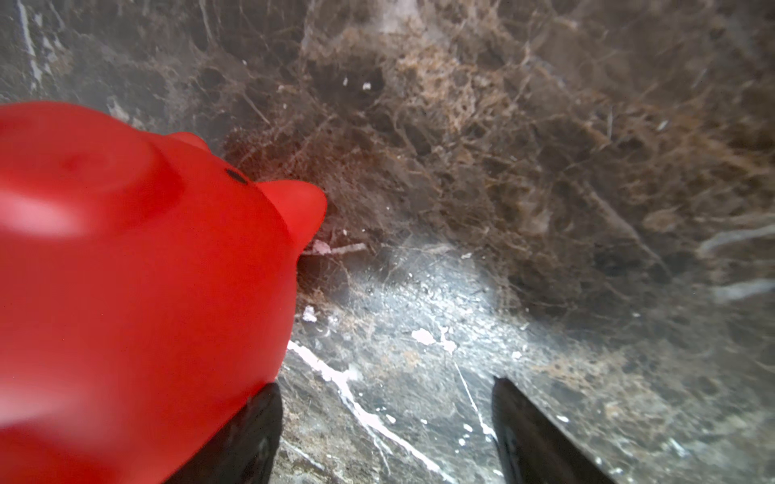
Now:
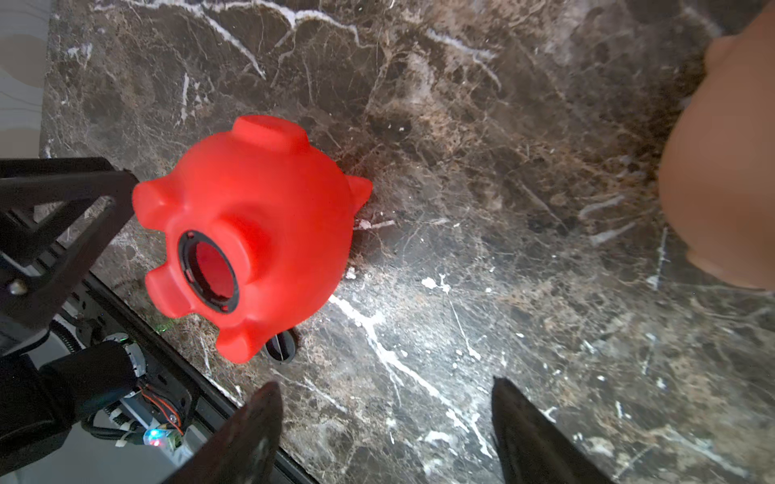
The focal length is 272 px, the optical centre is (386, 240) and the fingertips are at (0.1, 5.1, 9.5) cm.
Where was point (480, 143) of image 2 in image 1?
[514, 112]
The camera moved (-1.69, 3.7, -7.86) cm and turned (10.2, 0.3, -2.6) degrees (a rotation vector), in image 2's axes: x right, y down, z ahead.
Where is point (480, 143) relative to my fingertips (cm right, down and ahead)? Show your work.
Match in image 1: (514, 112)
Lens distortion: small, but non-square pixels can throw off triangulation
Depth ≈ 17.7 cm
Right of the camera ≈ 6.2 cm
Down from the camera ≈ -5.9 cm
Offset = (right, down, depth) - fingertips = (6.2, -5.9, 17.7) - (0.1, 5.1, 9.5) = (6.1, -11.0, 8.2) cm
Is that point where the fingertips would close? no
